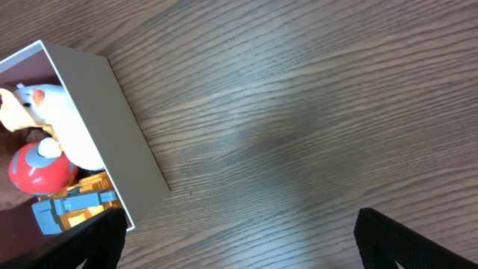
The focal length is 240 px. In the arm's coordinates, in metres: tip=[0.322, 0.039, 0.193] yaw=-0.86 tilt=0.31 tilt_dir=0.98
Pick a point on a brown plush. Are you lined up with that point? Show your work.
Brown plush: pixel (16, 139)
Spot straight below the gripper: (251, 140)
Offset right in the image ≈ -0.258 m
Offset up in the image ≈ 0.006 m
Image right, in the arm's axes = (cos(yaw), sin(yaw)) = (cos(-0.86), sin(-0.86)) = (0.652, -0.758)
Image up, in the arm's axes = (-sin(yaw), cos(yaw)) = (0.758, 0.652)
Move = offset right × image right + offset up × image up = -0.258 × (0.652, -0.758) + 0.006 × (0.758, 0.652) = (-0.164, 0.199) m
New position = tip + move = (0.322, 0.039) + (-0.164, 0.199) = (0.158, 0.238) m
Length of the move = √((-0.164)² + 0.199²) = 0.258 m
Lined up (within 0.02 m)? 0.258 ≥ 0.02, so no
